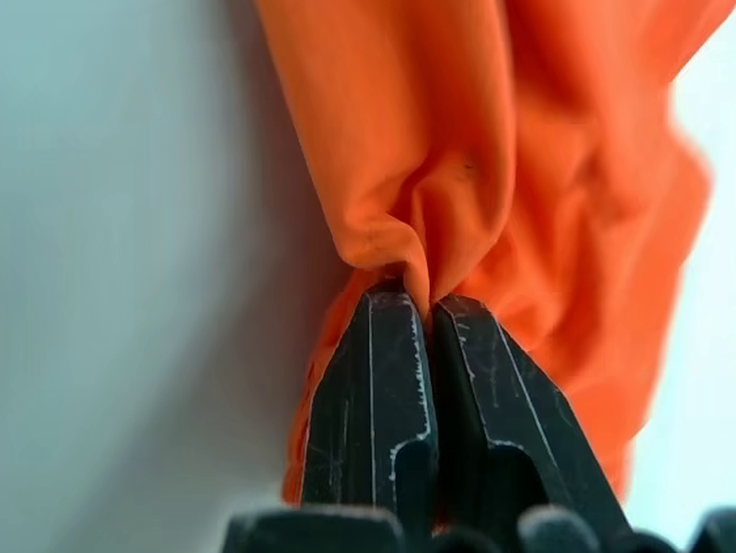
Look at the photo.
Operator: How far from the camera would you say the spot at column 491, row 370 is?
[a] 2 cm [b] 3 cm [c] 4 cm [d] 7 cm
Robot: d
Operator: Checking: how far is the spot at column 407, row 324 from my camera right now?
[a] 2 cm [b] 7 cm [c] 1 cm [d] 3 cm
Robot: b
Operator: Give me the range from the camera to the spot at column 474, row 473.
[a] 13 cm [b] 9 cm [c] 6 cm
Robot: c
Operator: From this vantage point, how far off is the spot at column 239, row 533?
[a] 5 cm [b] 7 cm
Robot: a
Operator: Estimate the distance from the camera to the spot at column 339, row 59.
[a] 8 cm [b] 1 cm [c] 2 cm [d] 4 cm
Robot: a
Operator: For my depth test, please say which of the spot at column 639, row 210 and the spot at column 318, row 167 is the farther object.
[a] the spot at column 639, row 210 [b] the spot at column 318, row 167
Robot: a
